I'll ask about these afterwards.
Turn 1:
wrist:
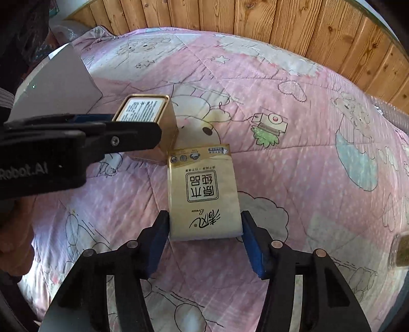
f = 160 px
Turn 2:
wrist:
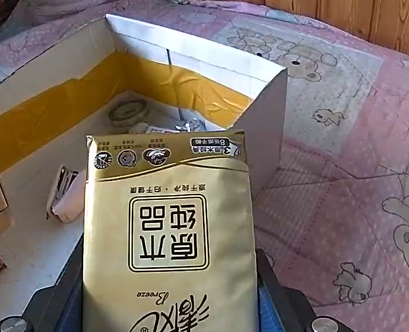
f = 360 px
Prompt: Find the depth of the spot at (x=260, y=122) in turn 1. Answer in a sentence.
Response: The camera sees the spot at (x=260, y=122) in turn 1 at a depth of 16.4 centimetres.

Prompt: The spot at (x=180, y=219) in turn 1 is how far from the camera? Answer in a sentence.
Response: From where the picture was taken, the spot at (x=180, y=219) in turn 1 is about 10.6 centimetres away.

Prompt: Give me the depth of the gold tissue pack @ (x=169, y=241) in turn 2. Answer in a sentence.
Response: The camera depth at the gold tissue pack @ (x=169, y=241) in turn 2 is 10.2 centimetres.

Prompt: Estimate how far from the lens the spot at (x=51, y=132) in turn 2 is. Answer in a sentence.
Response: Along the camera's viewing axis, the spot at (x=51, y=132) in turn 2 is 38.2 centimetres out.

